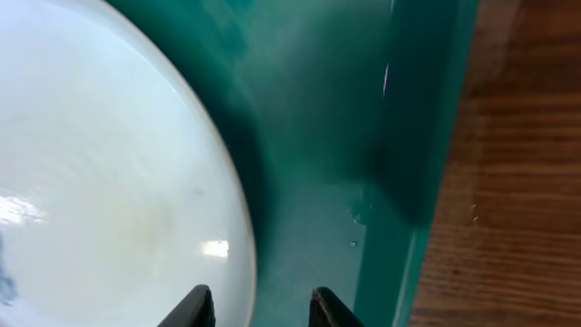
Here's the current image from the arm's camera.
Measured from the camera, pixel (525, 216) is 123 millimeters away.
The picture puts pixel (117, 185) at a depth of 134 millimeters.
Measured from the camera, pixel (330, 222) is 132 millimeters away.
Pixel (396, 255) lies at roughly 131 millimeters from the camera.
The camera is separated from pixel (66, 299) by 157 millimeters.
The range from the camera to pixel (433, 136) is 118 millimeters.
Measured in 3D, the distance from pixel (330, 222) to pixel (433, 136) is 43 millimeters.
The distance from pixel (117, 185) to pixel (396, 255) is 102 millimeters.
